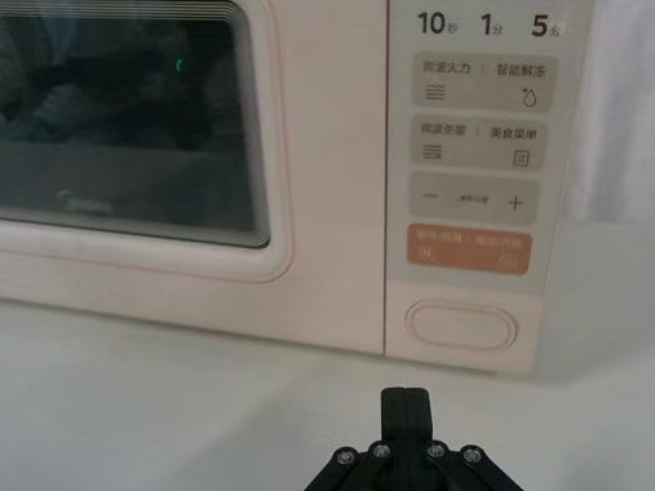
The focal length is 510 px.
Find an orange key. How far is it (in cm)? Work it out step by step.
Location: (472, 250)
Opposite edges: (407, 242), (529, 255)
Apparent span = sqrt((529 - 407)^2 + (255 - 242)^2) = 123 px
True span: about 5.8 cm
Distance from the camera = focal length * true span / apparent span = 510 * 5.8 / 123 = 24.0 cm
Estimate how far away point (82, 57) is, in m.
0.244
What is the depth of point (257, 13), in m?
0.216
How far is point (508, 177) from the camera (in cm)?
22.5
